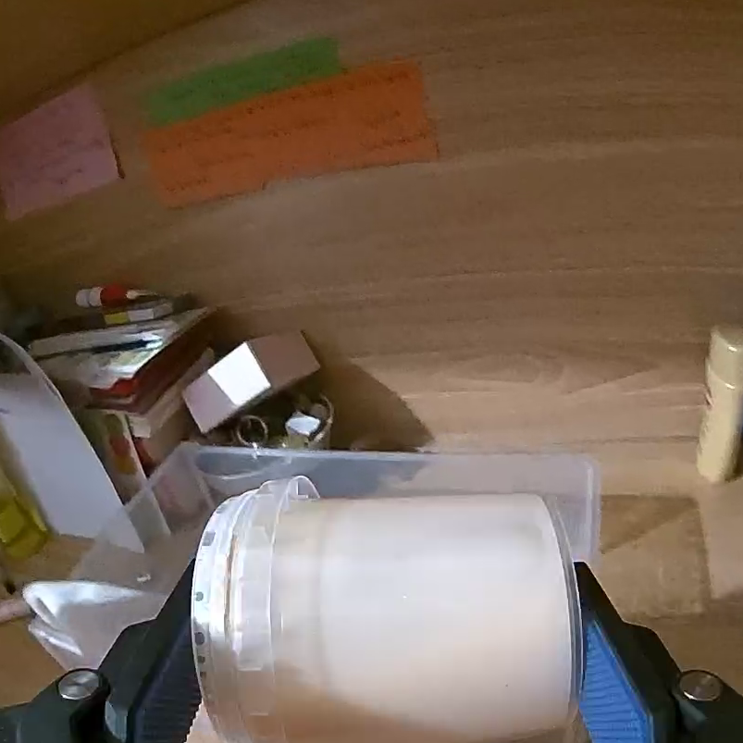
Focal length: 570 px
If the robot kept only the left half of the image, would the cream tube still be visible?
no

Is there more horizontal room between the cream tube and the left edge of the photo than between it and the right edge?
yes

